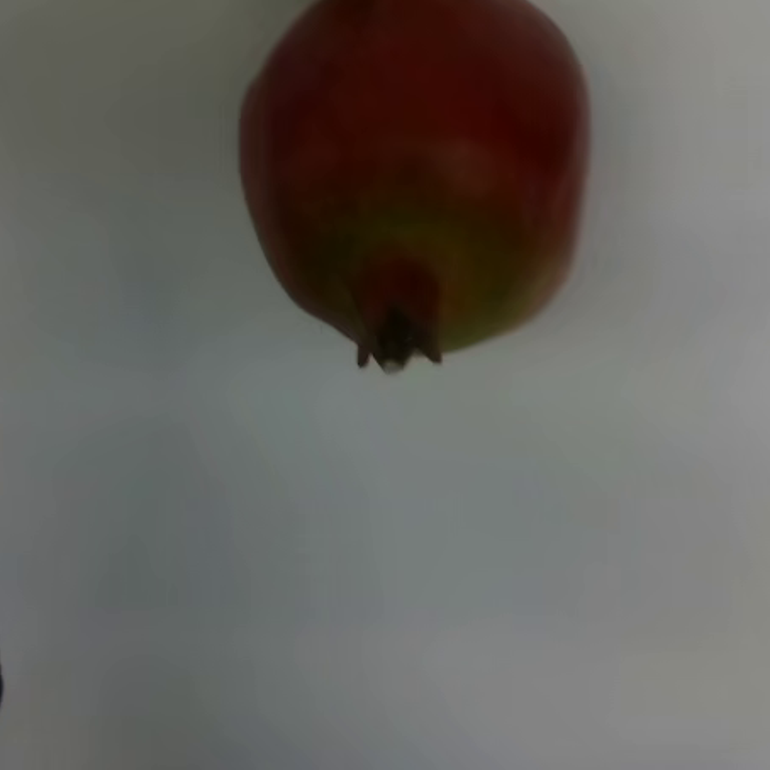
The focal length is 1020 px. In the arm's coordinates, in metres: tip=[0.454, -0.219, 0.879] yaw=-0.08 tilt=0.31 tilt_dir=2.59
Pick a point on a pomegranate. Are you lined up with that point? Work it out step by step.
Pomegranate: pixel (462, 163)
Where the gripper would land: (579, 350)
Offset right in the image ≈ -0.013 m
Offset up in the image ≈ 0.050 m
Image right, in the arm's axes = (cos(yaw), sin(yaw)) = (cos(-0.08), sin(-0.08)) = (0.997, -0.080)
Image up, in the arm's axes = (-sin(yaw), cos(yaw)) = (0.080, 0.997)
Move = offset right · image right + offset up · image up = -0.013 · (0.997, -0.080) + 0.050 · (0.080, 0.997) = (-0.009, 0.051) m
New position = tip + move = (0.454, -0.219) + (-0.009, 0.051) = (0.445, -0.168) m
Length of the move = √((-0.009)² + 0.051²) = 0.052 m
Lined up (within 0.02 m)? 0.052 ≥ 0.02, so no
